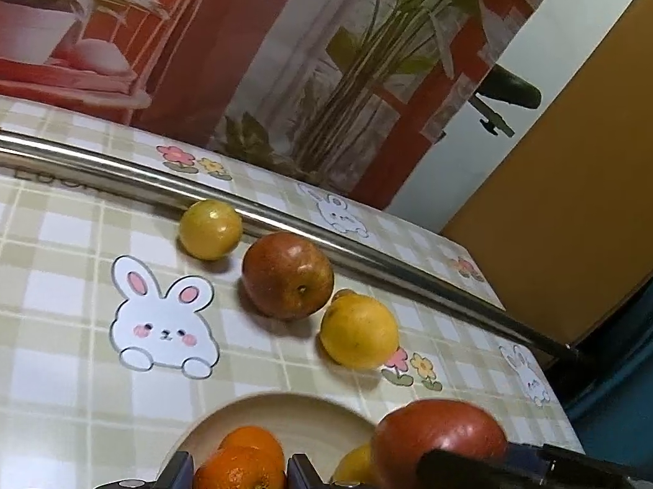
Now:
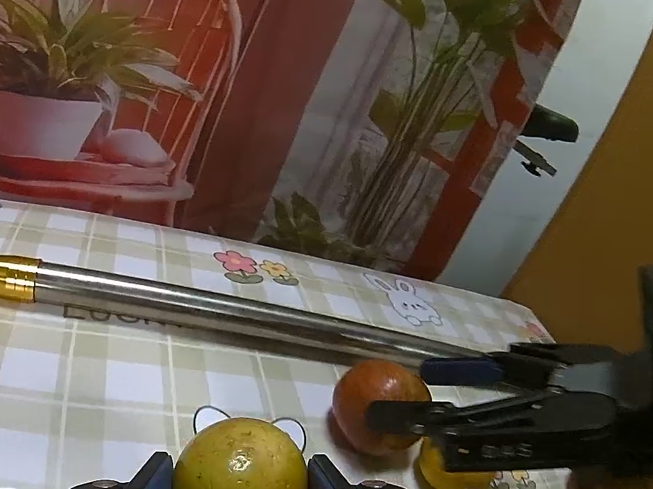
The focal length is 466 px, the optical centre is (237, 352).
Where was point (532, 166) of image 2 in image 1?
[490, 125]
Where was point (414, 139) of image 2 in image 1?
[368, 77]
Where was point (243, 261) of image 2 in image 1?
[183, 155]
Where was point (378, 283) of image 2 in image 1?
[311, 194]
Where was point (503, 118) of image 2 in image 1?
[460, 71]
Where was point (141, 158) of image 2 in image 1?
[105, 67]
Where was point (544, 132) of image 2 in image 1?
[506, 95]
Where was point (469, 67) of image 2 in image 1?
[431, 19]
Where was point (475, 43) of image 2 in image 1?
out of view
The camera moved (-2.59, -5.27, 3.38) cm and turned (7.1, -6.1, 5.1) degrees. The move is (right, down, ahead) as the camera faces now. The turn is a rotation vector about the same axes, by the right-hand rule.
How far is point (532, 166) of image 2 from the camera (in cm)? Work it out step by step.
In image 1: (490, 125)
Lens distortion: too large to triangulate
Depth ~ 76.7 cm
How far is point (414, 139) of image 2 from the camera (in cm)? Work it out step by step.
In image 1: (368, 77)
Lens distortion: too large to triangulate
Depth ~ 57.8 cm
